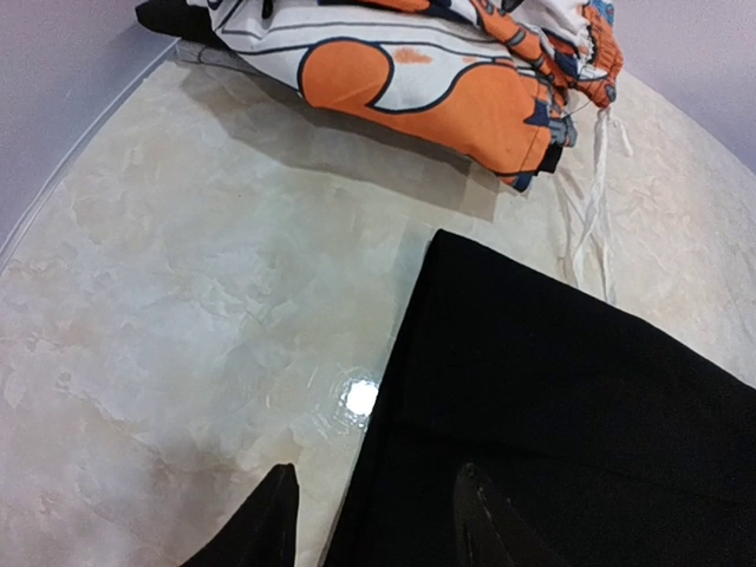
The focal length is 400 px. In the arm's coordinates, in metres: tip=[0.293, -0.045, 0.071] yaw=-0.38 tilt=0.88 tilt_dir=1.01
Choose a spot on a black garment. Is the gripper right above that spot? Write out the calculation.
Black garment: pixel (567, 402)
Going straight down, the gripper lands at: (339, 470)
Gap right in the picture ~ 0.115 m
Gap up in the picture ~ 0.029 m
Picture right, in the arm's axes = (cos(yaw), sin(yaw)) = (cos(-0.38), sin(-0.38)) = (0.929, -0.371)
Picture up, in the arm's axes = (-sin(yaw), cos(yaw)) = (0.371, 0.929)
Move = gap right * picture right + gap up * picture up = 0.115 * (0.929, -0.371) + 0.029 * (0.371, 0.929) = (0.118, -0.016) m
Target = tip + move = (0.293, -0.045) + (0.118, -0.016) = (0.411, -0.061) m
Distance to move = sqrt(0.118**2 + (-0.016)**2) = 0.119 m
Lined up (within 0.02 m)? 0.119 >= 0.02, so no
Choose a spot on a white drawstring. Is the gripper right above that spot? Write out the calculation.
White drawstring: pixel (600, 174)
Going straight down, the gripper lands at: (339, 470)
Gap right in the picture ~ 0.145 m
Gap up in the picture ~ 0.156 m
Picture right, in the arm's axes = (cos(yaw), sin(yaw)) = (cos(-0.38), sin(-0.38)) = (0.929, -0.371)
Picture up, in the arm's axes = (-sin(yaw), cos(yaw)) = (0.371, 0.929)
Move = gap right * picture right + gap up * picture up = 0.145 * (0.929, -0.371) + 0.156 * (0.371, 0.929) = (0.193, 0.091) m
Target = tip + move = (0.293, -0.045) + (0.193, 0.091) = (0.486, 0.046) m
Distance to move = sqrt(0.193**2 + 0.091**2) = 0.213 m
Lined up (within 0.02 m)? 0.213 >= 0.02, so no
